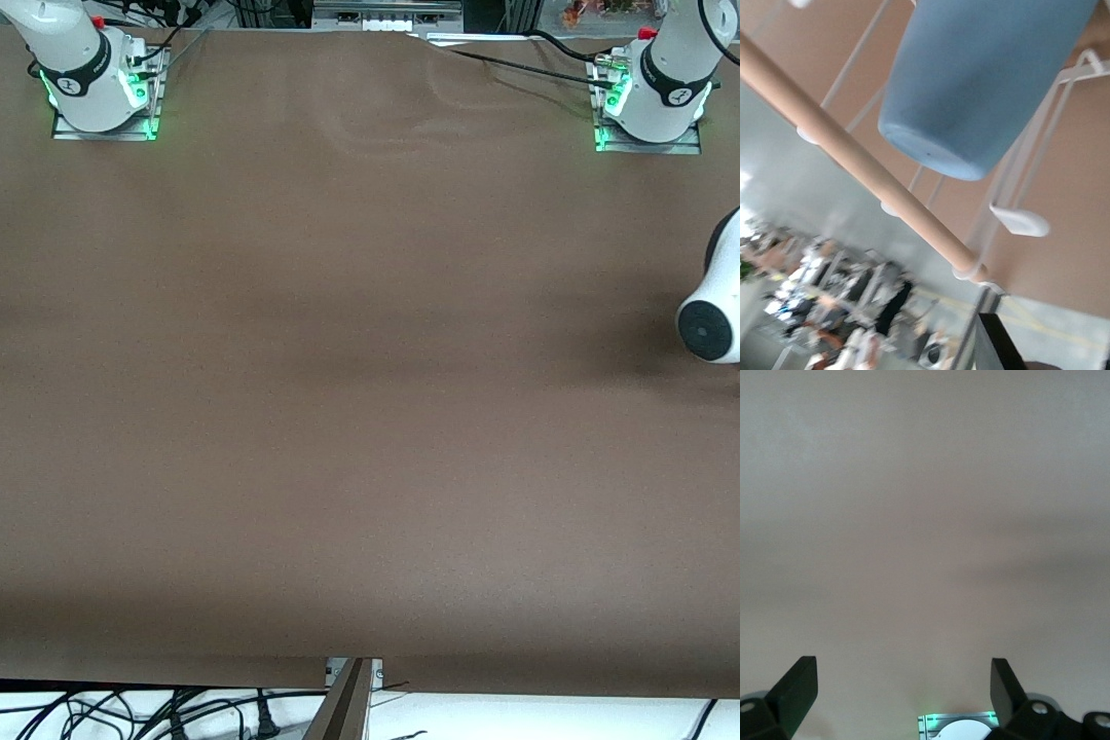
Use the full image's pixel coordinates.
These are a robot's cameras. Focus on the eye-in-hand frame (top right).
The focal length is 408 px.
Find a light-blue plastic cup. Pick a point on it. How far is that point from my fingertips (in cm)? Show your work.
Where the fingertips would meet: at (858, 319), depth: about 16.4 cm
Light-blue plastic cup: at (989, 36), depth: about 16.3 cm
Forward = object depth - fingertip depth = 16.3 - 16.4 = -0.1 cm
Right of the fingertips: about 5.3 cm
Down from the fingertips: about -11.5 cm
Total distance = sqrt(forward^2 + right^2 + down^2) = sqrt((-0.1)^2 + 5.3^2 + (-11.5)^2) = 12.7 cm
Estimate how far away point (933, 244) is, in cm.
23.1
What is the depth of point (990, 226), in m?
0.24
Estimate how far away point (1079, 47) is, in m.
0.28
